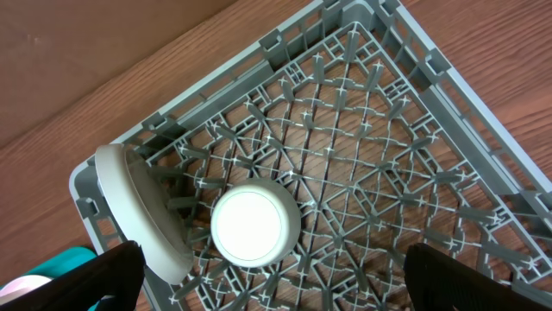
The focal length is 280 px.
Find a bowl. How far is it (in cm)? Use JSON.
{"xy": [251, 226], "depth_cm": 33.7}
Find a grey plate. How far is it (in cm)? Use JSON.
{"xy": [139, 217], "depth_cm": 25.8}
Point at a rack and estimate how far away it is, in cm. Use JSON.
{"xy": [388, 130], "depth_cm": 40.6}
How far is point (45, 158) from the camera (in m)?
0.521
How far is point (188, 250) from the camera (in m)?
0.308
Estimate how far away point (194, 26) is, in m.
0.498
